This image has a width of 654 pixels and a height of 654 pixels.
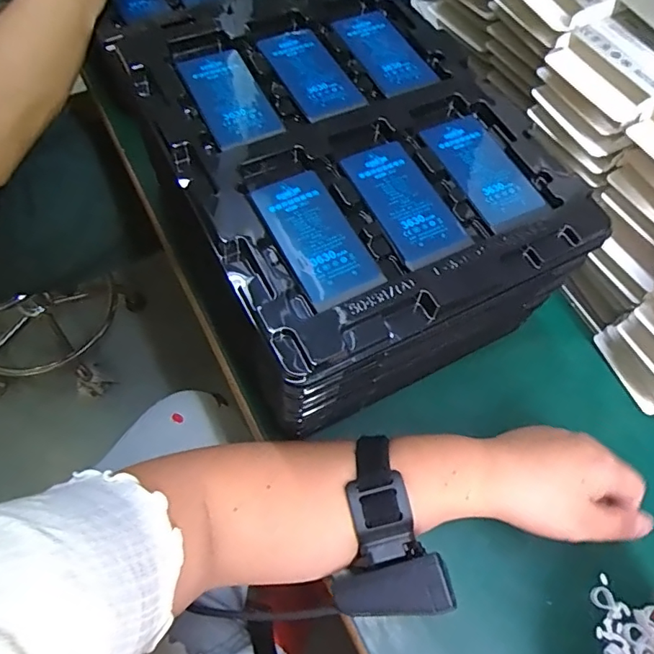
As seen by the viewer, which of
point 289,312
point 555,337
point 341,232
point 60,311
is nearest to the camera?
point 289,312

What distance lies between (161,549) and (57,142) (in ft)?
1.84

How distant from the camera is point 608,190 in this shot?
1.235 ft

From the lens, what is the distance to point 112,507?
251mm

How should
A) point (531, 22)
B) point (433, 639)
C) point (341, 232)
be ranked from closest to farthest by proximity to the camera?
point (341, 232)
point (433, 639)
point (531, 22)

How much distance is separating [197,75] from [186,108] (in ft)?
0.10

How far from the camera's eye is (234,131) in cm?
31.2

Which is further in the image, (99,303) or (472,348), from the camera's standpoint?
(99,303)

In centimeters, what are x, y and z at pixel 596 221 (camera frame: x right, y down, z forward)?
(16.2, -6.3, 30.1)

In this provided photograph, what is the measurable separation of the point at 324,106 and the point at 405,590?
0.31 meters

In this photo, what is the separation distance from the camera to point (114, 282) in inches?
43.67

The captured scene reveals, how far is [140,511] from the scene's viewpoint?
26.1 centimetres

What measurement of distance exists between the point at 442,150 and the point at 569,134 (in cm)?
12.3

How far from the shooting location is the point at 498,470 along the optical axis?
0.31 metres

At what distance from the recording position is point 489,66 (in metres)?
0.45

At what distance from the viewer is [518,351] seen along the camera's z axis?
0.42m

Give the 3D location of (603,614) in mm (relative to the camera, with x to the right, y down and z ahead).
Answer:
(189, 197, 343)

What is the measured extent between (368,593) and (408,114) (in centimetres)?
30.4

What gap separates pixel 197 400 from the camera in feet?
2.13

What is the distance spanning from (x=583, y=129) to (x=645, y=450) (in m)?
0.25

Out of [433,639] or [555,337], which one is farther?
[555,337]

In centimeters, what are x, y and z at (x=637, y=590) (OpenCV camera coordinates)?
(21.7, 18.4, 35.1)
